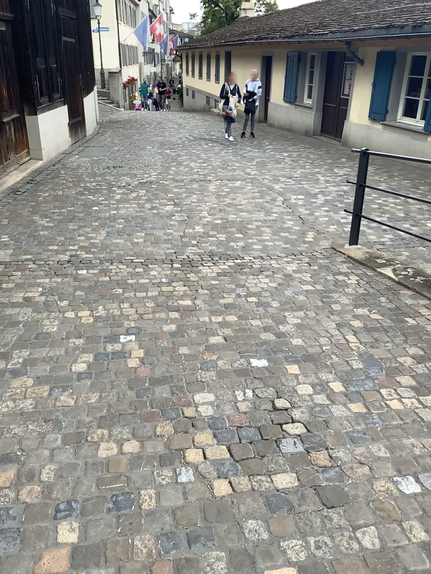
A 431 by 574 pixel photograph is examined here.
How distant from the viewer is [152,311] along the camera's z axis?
3395 millimetres

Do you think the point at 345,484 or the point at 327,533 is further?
the point at 345,484

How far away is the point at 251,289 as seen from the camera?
3824 mm

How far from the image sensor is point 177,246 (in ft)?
15.9

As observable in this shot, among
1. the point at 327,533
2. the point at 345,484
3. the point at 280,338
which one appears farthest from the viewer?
the point at 280,338

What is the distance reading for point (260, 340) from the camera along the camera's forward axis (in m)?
3.02

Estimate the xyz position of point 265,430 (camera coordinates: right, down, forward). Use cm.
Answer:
(23, 69, 219)

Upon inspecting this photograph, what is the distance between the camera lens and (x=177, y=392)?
2471mm

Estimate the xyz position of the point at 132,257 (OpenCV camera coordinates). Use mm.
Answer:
(-771, -215, 4477)

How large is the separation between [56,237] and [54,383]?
2.76m

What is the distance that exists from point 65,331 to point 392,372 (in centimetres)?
201

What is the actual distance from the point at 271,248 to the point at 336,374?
7.86 feet

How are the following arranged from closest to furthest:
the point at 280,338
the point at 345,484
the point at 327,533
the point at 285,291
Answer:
the point at 327,533, the point at 345,484, the point at 280,338, the point at 285,291

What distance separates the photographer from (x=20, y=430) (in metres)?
2.16

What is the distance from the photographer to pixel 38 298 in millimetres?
3551

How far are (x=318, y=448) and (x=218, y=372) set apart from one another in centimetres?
78

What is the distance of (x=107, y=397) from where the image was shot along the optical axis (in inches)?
95.1

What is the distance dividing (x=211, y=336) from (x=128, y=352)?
0.54 meters

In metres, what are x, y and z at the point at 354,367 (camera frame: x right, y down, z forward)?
(0.80, 0.50, 2.71)

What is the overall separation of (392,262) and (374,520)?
3.21 m

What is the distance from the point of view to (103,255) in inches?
177

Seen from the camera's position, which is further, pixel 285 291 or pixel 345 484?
pixel 285 291
